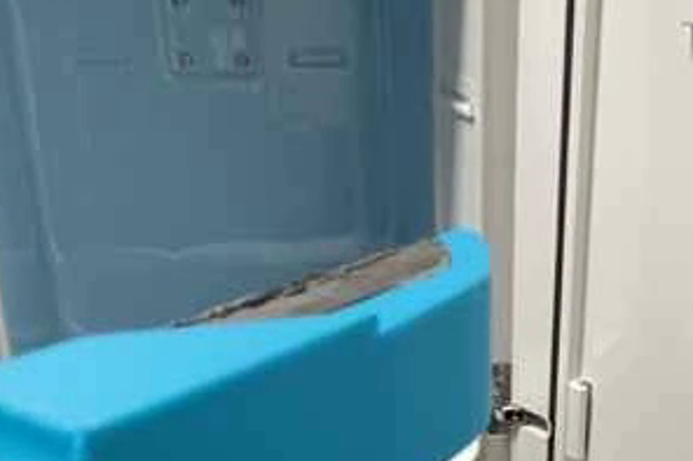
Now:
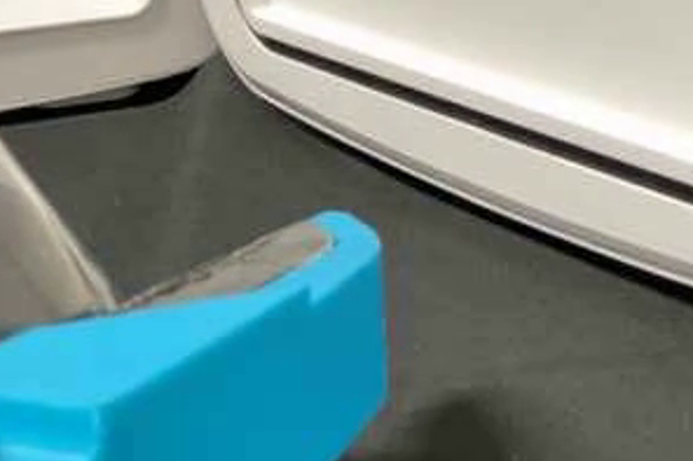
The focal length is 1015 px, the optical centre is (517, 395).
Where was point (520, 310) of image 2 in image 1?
out of view
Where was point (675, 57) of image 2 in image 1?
out of view
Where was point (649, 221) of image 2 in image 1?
out of view
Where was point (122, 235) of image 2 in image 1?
out of view
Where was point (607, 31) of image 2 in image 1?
out of view
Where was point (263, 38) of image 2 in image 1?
out of view
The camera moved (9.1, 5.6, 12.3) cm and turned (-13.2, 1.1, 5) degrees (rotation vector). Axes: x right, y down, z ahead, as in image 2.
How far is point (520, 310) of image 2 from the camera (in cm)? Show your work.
Match in image 1: out of view, so can't triangulate
Estimated depth ≈ 23.7 cm
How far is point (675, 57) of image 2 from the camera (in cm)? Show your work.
Match in image 1: out of view, so can't triangulate
Estimated depth ≈ 21.1 cm
